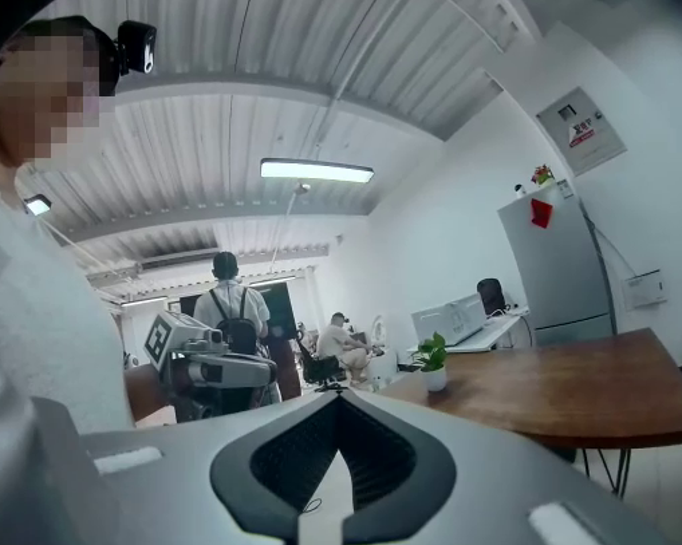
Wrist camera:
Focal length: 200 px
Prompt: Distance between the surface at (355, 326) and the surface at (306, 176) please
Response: Looks like 316 cm.

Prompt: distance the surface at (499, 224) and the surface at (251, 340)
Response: That's roughly 230 cm.

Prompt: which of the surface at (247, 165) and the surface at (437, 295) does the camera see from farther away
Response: I think the surface at (437, 295).

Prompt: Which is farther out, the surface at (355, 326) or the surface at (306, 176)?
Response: It's the surface at (355, 326).

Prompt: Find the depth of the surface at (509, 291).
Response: I'd estimate 160 cm.

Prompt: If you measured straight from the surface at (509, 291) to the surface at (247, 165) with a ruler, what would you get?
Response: roughly 298 cm

